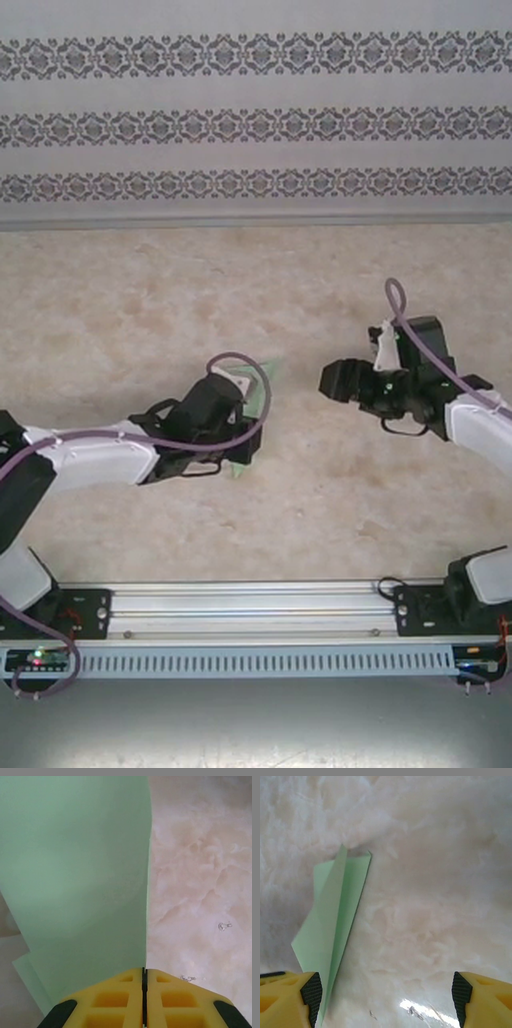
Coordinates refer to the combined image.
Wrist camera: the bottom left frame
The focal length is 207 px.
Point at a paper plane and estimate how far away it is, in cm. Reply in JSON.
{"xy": [78, 865], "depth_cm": 12.7}
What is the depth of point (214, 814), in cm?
18.5
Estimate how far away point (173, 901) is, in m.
0.15
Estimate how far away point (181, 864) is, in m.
0.16
